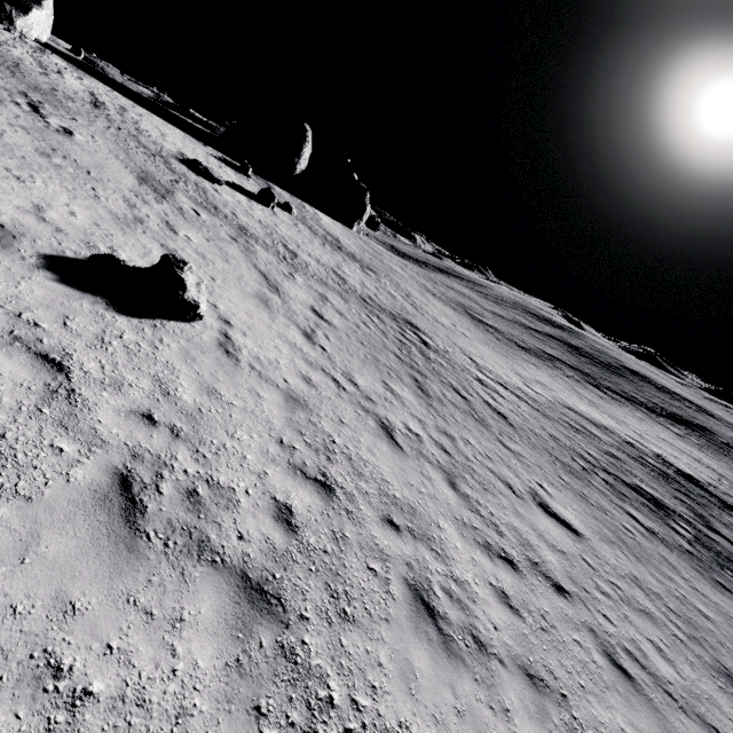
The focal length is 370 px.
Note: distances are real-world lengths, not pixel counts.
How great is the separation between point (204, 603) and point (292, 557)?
120 centimetres

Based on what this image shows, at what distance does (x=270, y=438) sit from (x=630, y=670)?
295 inches

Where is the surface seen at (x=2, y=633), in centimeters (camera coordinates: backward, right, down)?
(-270, -268, 197)

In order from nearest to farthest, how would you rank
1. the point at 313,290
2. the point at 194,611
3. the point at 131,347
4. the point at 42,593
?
the point at 42,593 < the point at 194,611 < the point at 131,347 < the point at 313,290

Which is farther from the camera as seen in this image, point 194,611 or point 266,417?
point 266,417

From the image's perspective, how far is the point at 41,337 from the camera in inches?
201

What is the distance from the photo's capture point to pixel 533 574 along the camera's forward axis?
729 cm

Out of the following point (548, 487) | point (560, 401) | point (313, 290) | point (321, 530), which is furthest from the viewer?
point (560, 401)

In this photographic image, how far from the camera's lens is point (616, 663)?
6383mm

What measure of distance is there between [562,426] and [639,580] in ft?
35.5

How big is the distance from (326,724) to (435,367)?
14225 mm

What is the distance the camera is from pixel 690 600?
9.90 metres

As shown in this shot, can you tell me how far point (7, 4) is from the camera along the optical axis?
365 inches

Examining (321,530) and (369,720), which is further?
(321,530)

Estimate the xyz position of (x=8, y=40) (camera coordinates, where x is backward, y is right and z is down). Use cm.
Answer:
(-1797, -1755, -1598)

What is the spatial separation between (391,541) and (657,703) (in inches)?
207

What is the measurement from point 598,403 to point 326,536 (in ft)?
105

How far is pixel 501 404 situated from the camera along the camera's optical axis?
56.6ft

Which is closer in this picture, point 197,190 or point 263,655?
point 263,655

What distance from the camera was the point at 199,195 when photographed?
1750cm

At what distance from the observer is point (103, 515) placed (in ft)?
12.3

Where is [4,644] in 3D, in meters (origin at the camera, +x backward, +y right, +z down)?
(-2.66, -2.63, 2.02)

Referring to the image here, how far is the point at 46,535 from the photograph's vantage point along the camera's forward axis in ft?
10.9
